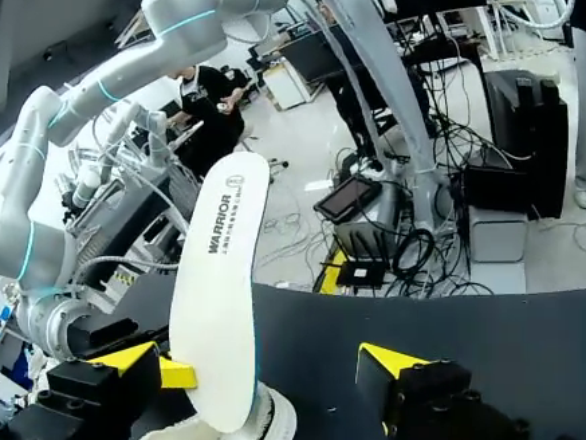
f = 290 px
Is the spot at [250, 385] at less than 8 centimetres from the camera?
No.
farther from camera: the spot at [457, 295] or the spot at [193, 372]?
The spot at [457, 295].
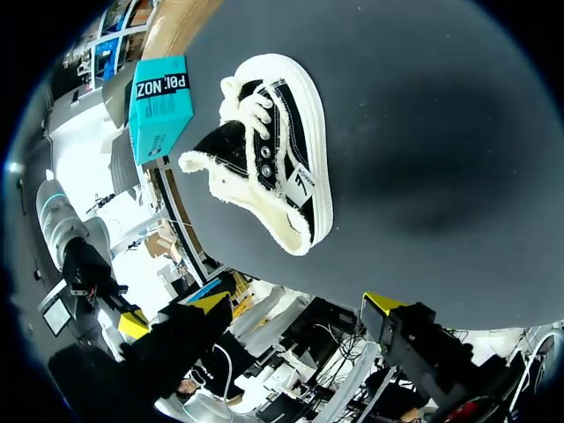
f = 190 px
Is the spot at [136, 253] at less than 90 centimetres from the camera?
No.
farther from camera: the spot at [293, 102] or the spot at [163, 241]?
The spot at [163, 241].
